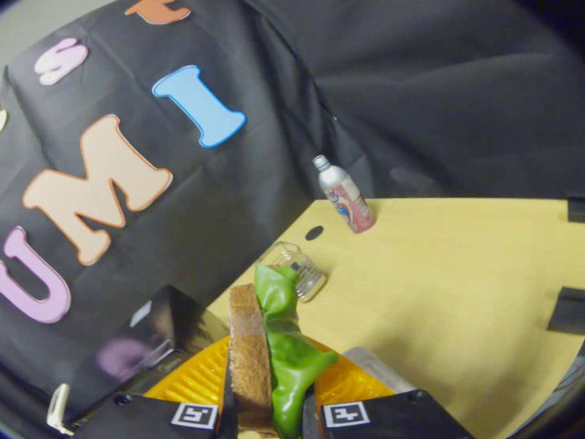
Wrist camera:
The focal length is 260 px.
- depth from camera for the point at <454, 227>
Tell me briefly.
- Depth: 40.1 centimeters.
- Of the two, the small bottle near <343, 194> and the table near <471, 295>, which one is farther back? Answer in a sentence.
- The small bottle is the more distant one.
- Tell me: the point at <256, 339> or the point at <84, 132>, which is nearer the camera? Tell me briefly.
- The point at <256, 339>, I think.
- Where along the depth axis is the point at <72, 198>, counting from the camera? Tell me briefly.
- 49.5 centimeters or so.
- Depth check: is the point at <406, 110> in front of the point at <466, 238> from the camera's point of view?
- No.
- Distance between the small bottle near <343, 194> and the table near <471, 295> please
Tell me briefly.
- ~33.0 centimeters
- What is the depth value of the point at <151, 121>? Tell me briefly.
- Roughly 59.0 centimeters.
